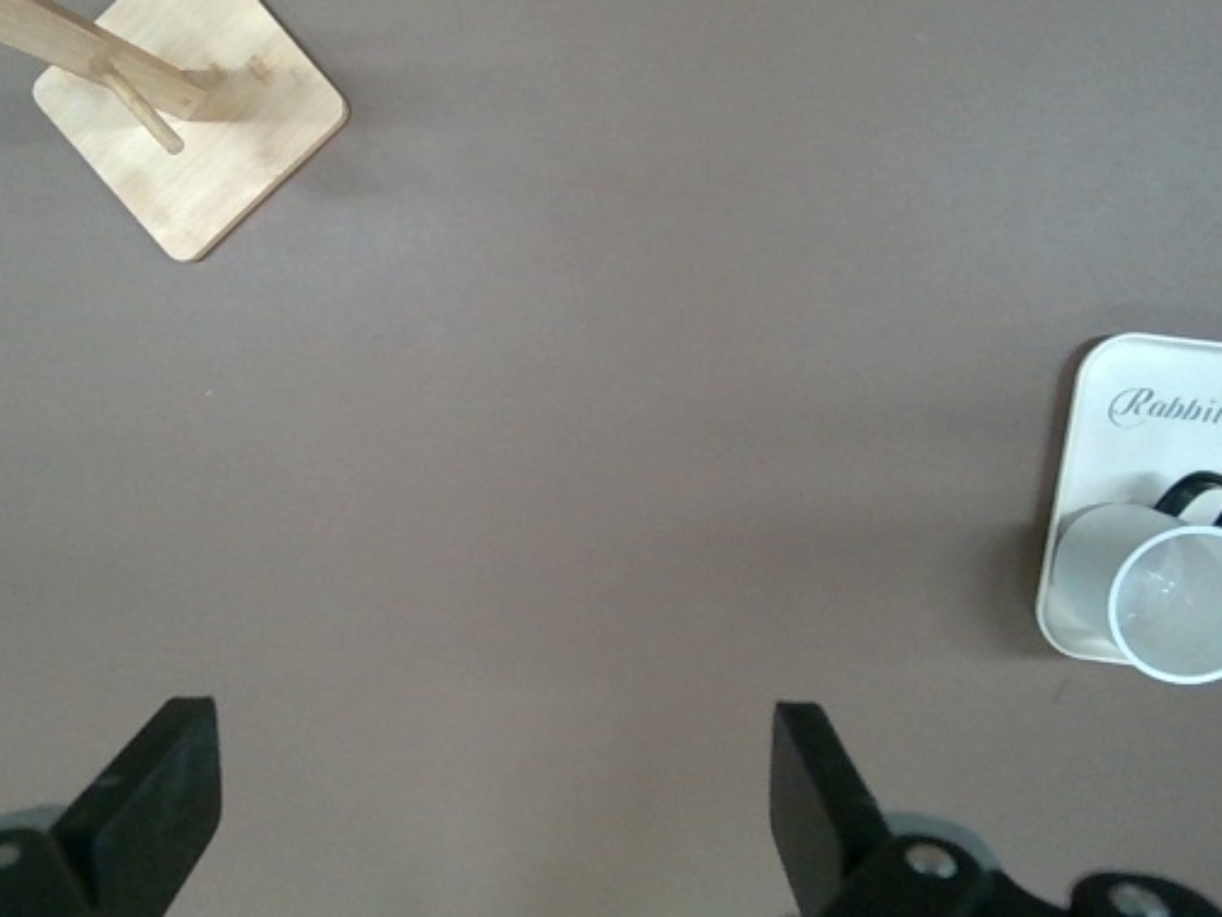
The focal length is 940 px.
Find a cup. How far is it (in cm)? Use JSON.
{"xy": [1191, 597], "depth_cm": 61.9}
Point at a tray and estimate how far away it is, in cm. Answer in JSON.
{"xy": [1177, 389], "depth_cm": 61.8}
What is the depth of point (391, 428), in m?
0.65
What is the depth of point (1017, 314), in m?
0.62
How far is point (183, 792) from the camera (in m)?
0.14
